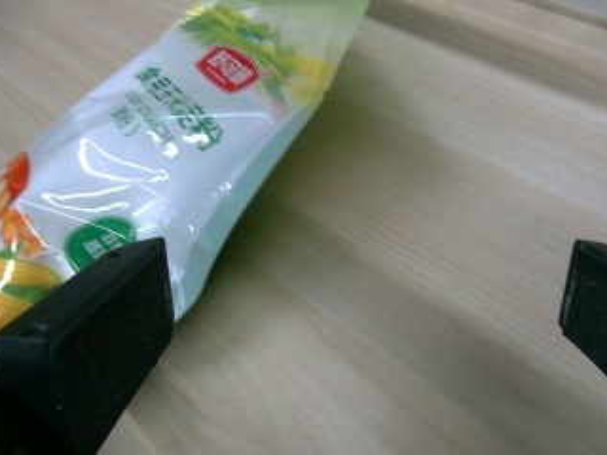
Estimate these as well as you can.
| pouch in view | YES |
